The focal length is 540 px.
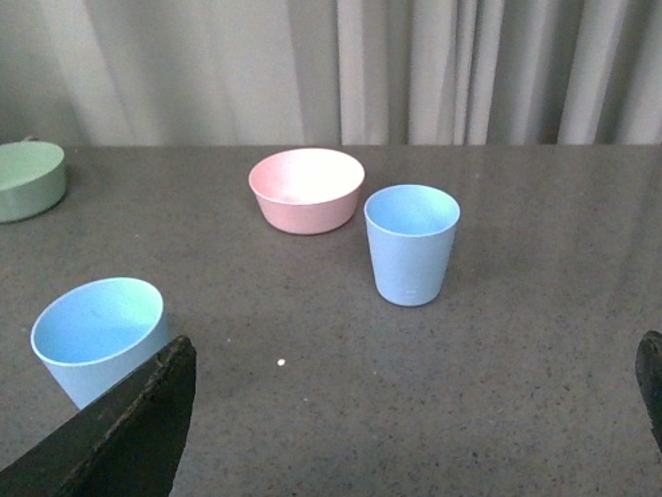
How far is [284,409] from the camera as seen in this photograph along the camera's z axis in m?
0.38

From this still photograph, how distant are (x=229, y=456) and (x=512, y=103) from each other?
57.5 cm

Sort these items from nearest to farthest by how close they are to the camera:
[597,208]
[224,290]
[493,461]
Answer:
[493,461], [224,290], [597,208]

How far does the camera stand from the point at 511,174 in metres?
0.65

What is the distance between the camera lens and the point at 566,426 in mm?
350

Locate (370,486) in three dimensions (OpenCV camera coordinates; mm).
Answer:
(24, 144, 326)

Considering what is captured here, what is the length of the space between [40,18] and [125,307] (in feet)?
1.61

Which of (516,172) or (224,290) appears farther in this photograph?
(516,172)

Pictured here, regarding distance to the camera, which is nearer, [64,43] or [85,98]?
[64,43]

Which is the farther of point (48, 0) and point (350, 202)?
point (48, 0)

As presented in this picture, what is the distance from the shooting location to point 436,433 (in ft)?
1.16

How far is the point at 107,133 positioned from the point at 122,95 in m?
0.07

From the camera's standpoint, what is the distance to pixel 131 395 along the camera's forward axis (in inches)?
3.26

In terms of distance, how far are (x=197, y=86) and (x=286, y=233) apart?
29.0 cm

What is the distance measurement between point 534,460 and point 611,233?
300 millimetres

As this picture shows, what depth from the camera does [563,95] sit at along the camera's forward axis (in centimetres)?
70.7

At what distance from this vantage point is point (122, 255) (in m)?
0.54

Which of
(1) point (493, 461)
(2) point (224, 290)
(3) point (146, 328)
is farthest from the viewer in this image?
(2) point (224, 290)

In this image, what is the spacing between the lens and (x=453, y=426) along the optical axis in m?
0.36

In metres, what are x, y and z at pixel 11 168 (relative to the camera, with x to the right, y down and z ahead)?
(-0.380, -0.097, 0.658)

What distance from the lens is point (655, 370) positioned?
9.1 centimetres

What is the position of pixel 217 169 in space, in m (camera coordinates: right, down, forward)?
(-0.144, -0.102, 0.692)

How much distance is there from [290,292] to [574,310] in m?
0.25
